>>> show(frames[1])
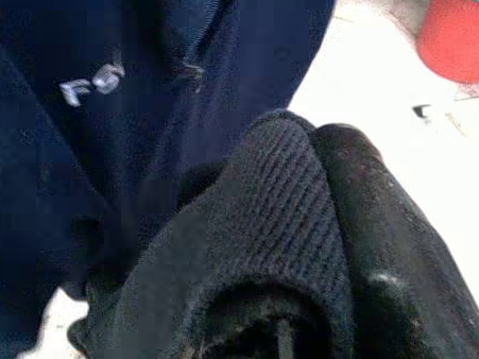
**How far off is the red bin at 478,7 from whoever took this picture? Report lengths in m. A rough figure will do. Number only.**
0.76

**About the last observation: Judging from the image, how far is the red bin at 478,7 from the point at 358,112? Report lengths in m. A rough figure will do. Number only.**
0.28

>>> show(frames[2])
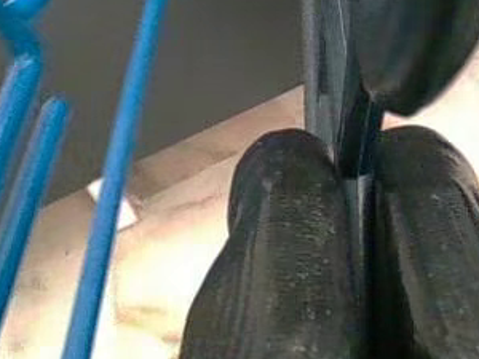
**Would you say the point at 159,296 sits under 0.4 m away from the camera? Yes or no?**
no

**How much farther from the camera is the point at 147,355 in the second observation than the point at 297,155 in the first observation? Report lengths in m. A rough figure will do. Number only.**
0.81

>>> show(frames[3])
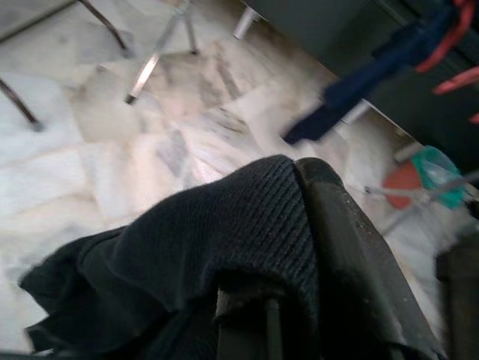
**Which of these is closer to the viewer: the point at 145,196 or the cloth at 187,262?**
cloth at 187,262

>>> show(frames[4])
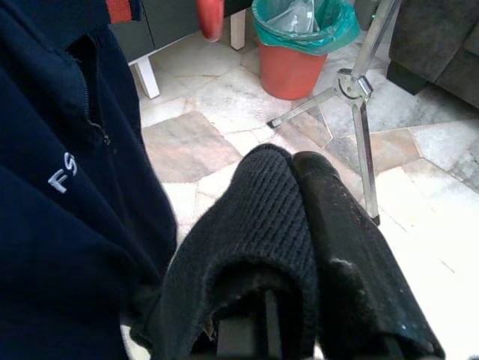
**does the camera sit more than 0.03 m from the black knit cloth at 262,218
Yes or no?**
yes

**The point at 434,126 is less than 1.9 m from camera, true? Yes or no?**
yes

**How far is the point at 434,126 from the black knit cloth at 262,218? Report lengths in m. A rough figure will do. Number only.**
1.10

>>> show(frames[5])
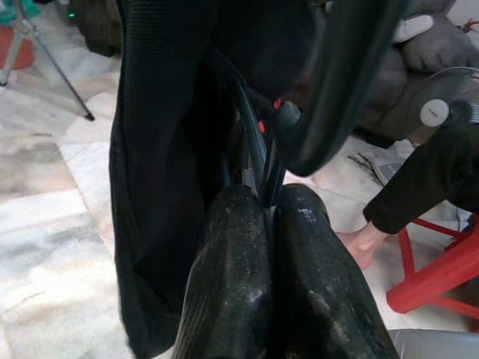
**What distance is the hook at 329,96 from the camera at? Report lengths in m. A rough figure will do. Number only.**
0.06

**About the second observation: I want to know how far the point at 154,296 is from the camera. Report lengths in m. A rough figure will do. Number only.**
0.92

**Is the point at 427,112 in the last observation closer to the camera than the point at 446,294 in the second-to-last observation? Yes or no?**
no

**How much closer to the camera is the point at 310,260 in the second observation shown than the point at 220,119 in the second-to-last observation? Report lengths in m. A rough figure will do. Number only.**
0.90

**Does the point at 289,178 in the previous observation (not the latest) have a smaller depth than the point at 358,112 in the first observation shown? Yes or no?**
yes

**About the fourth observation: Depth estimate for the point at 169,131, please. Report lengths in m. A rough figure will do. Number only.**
0.94

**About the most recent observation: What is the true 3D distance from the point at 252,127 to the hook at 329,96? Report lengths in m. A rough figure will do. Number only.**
0.04

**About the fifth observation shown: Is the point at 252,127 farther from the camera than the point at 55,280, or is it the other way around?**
point at 55,280

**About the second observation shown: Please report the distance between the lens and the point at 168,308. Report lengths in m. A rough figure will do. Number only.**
0.91

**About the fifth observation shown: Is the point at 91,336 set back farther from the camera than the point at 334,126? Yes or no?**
yes

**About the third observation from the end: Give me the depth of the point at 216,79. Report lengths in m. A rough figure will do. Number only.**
1.33

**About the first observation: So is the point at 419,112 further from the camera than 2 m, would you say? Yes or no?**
no

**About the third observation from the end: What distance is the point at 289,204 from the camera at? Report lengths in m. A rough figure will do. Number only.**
0.06

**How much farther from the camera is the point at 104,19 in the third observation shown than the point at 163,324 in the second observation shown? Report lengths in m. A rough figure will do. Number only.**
0.18

